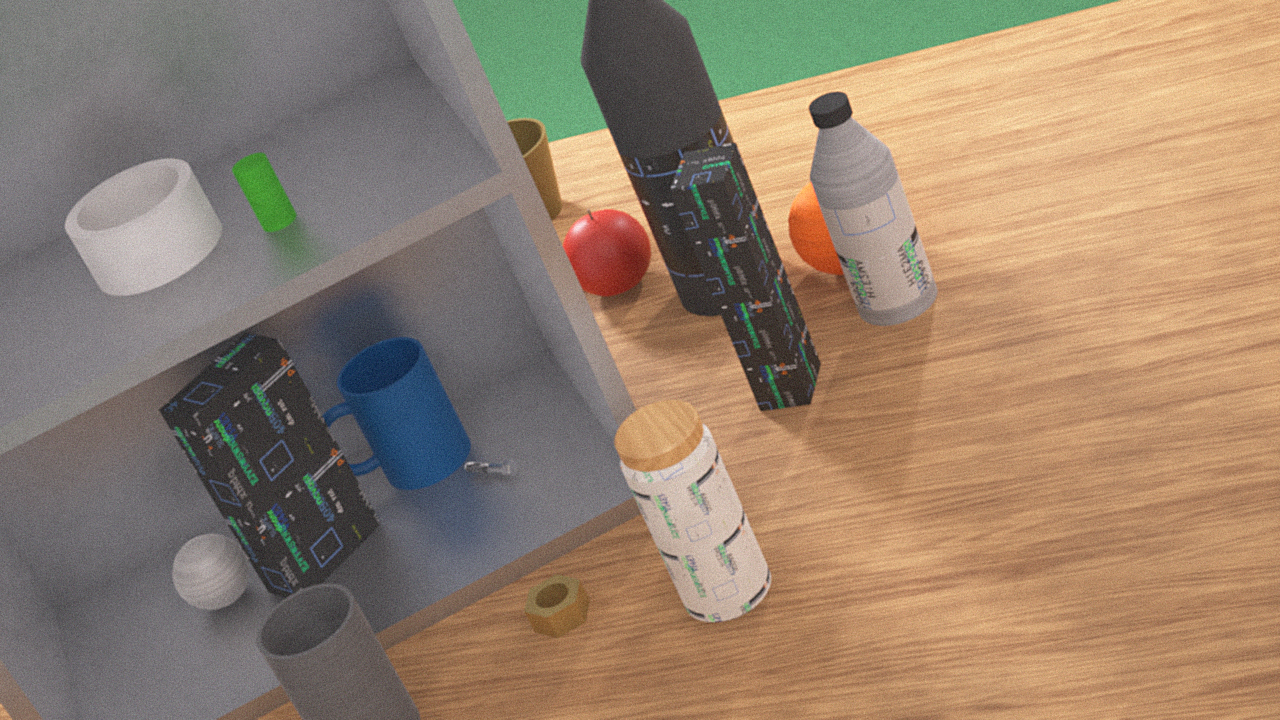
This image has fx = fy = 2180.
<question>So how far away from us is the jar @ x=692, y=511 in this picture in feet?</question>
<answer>4.6</answer>
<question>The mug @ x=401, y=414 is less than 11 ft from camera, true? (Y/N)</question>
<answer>Y</answer>
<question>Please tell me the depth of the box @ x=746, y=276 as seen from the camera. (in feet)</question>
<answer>5.1</answer>
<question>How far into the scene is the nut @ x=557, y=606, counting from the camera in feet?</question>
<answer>4.9</answer>
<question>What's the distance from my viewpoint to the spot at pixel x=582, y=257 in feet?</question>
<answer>5.9</answer>
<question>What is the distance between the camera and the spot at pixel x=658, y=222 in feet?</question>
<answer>5.6</answer>
